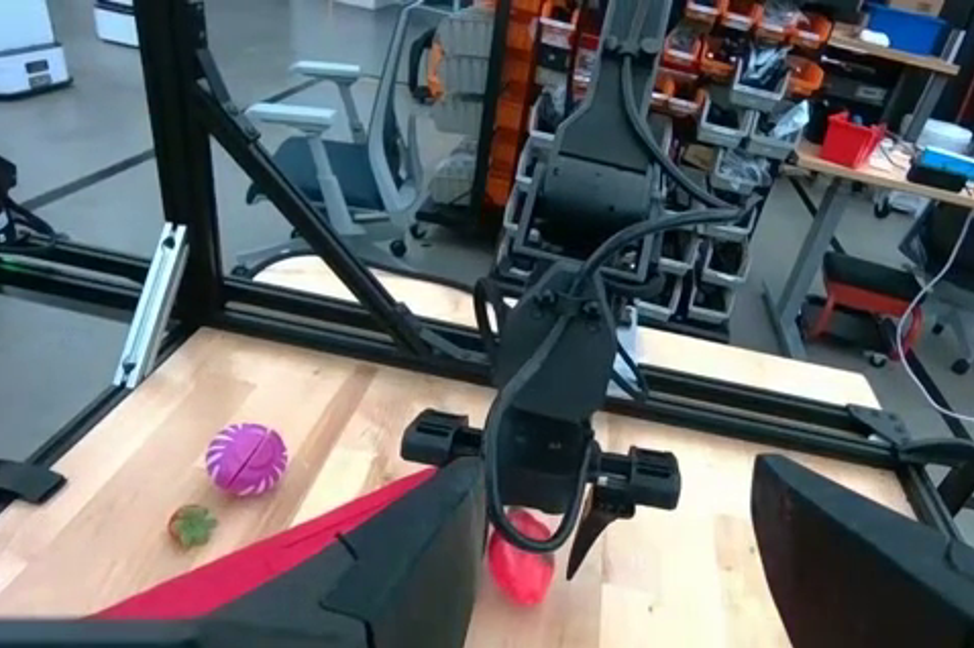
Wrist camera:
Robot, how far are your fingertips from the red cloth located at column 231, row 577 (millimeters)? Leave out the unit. 412
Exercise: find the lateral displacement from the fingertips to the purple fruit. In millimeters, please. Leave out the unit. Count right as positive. -235
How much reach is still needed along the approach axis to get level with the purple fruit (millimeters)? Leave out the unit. 330
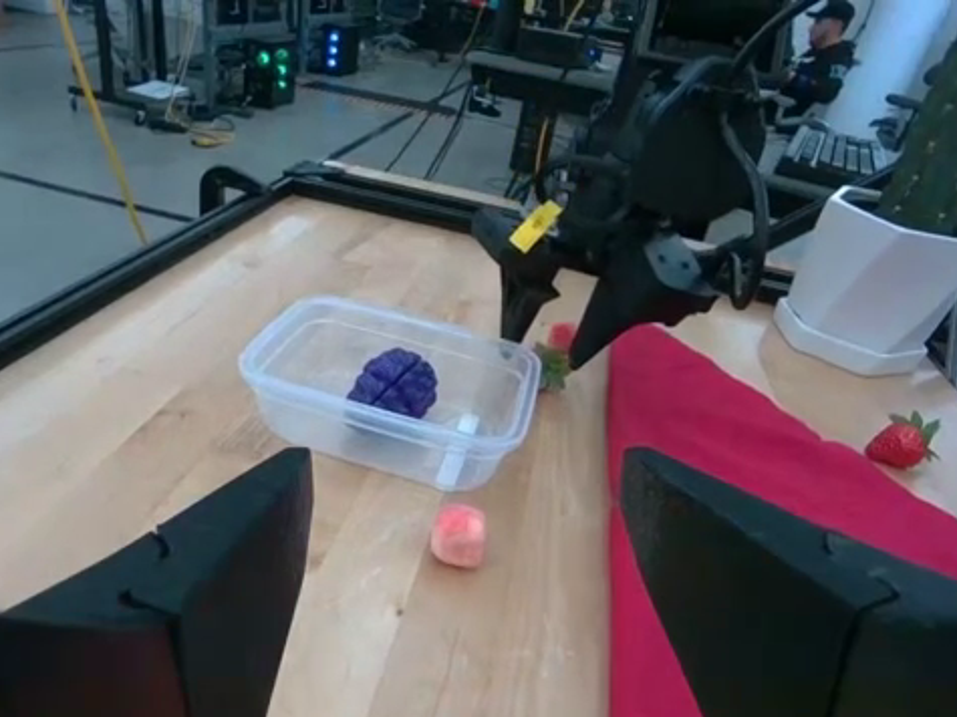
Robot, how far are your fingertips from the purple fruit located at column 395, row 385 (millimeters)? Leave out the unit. 289
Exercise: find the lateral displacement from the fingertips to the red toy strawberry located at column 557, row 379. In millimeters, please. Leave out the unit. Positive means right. 99
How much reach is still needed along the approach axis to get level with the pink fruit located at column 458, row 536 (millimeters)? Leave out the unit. 181
